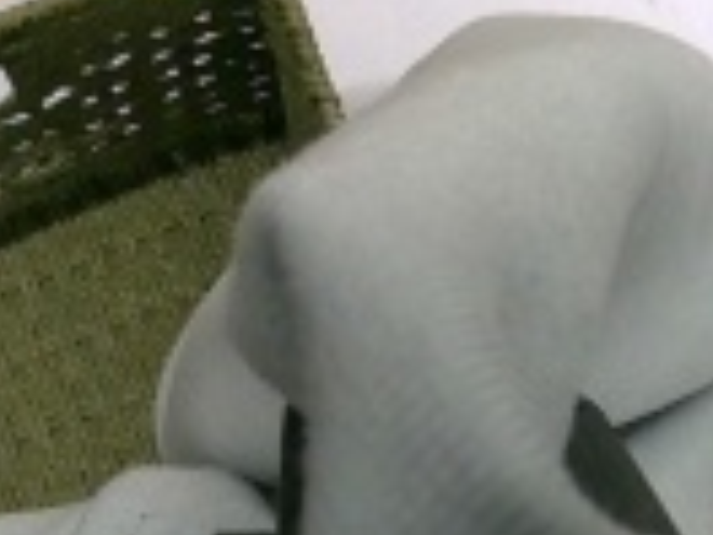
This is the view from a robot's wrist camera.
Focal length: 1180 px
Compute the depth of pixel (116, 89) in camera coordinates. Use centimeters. 38.6cm
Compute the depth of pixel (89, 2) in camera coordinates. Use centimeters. 34.0cm
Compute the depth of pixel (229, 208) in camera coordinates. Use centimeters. 42.8cm
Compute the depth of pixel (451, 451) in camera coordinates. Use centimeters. 6.7cm
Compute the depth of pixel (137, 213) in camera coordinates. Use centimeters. 42.8cm
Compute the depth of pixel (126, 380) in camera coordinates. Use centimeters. 41.0cm
